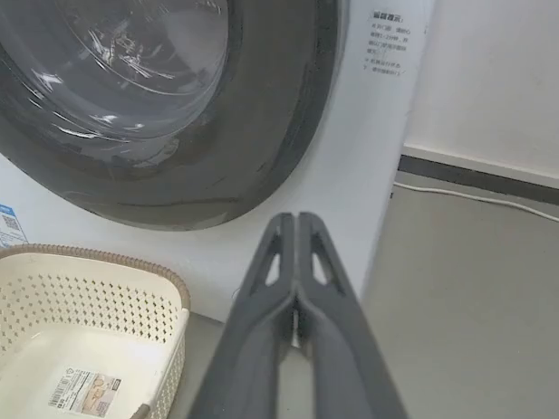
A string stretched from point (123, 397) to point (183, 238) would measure 233 millimetres.
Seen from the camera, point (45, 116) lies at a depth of 494 millimetres.
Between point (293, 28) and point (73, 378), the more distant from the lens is point (73, 378).
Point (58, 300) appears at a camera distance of 646 millimetres.
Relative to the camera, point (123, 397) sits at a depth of 592 millimetres.
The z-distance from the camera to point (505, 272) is 801 millimetres.
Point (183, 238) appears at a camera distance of 566 millimetres.
